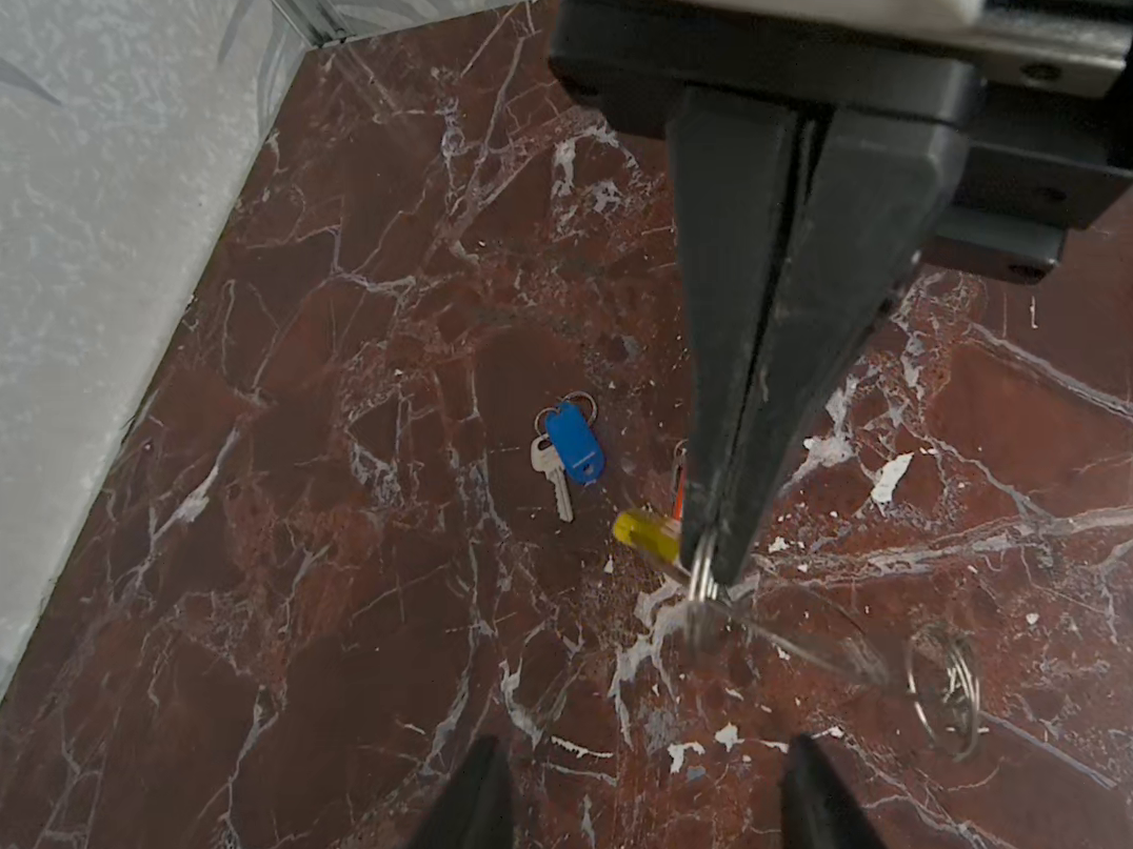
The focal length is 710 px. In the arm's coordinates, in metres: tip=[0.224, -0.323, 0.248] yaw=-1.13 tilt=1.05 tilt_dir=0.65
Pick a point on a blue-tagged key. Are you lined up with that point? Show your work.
Blue-tagged key: pixel (573, 453)
Spot straight below the gripper: (845, 812)
Error right in the image ≈ -0.122 m
Error up in the image ≈ 0.164 m
Image right, in the arm's axes = (cos(yaw), sin(yaw)) = (cos(-1.13), sin(-1.13)) = (0.427, -0.904)
Image up, in the arm's axes = (-sin(yaw), cos(yaw)) = (0.904, 0.427)
Move = error right × image right + error up × image up = -0.122 × (0.427, -0.904) + 0.164 × (0.904, 0.427) = (0.096, 0.180) m
Goal = tip + move = (0.224, -0.323) + (0.096, 0.180) = (0.320, -0.143) m
Distance to move = √(0.096² + 0.180²) = 0.204 m
Lined up (within 0.02 m)? 0.204 ≥ 0.02, so no
